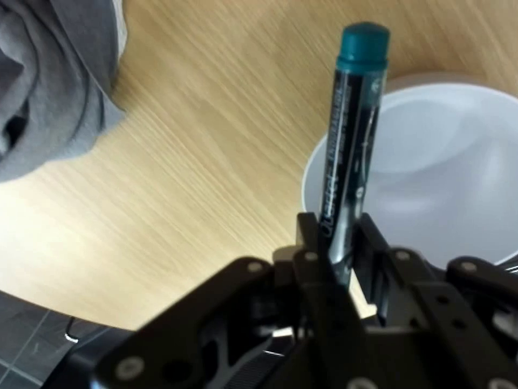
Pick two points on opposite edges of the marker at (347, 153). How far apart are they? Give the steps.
Real size ≈ 1.5 cm
Opposite edges: (326, 150), (371, 157)
Apparent size = √((371 - 326)² + (157 - 150)²) = 46 px
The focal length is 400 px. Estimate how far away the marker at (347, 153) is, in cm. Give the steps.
Distance from the camera = focal length · real size / apparent size = 400 · 1.5 / 46 = 13.0 cm
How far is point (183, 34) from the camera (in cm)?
29.6
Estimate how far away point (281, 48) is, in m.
0.290
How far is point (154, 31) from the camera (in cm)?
29.8
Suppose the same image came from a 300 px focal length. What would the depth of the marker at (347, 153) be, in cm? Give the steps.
Distance from the camera = focal length · real size / apparent size = 300 · 1.5 / 46 = 9.8 cm
